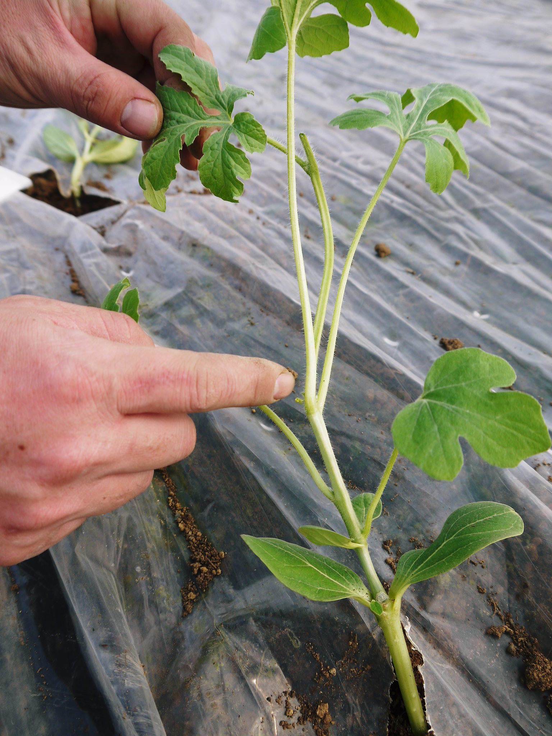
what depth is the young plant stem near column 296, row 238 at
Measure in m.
About 0.200 metres.
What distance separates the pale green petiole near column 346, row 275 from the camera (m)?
About 0.209 metres.
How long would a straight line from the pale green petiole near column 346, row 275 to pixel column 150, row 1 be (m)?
About 0.160 metres.
